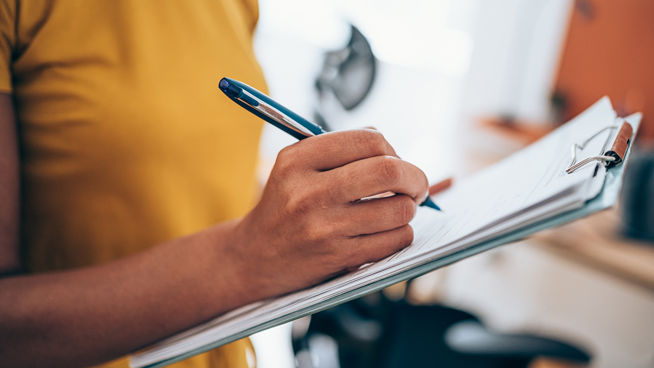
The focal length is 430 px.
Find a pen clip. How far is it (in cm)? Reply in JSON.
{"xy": [275, 114], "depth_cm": 23.0}
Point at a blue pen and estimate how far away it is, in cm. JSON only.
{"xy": [277, 113], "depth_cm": 23.0}
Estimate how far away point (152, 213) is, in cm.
33.2
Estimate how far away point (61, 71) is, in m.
0.289
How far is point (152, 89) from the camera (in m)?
0.312
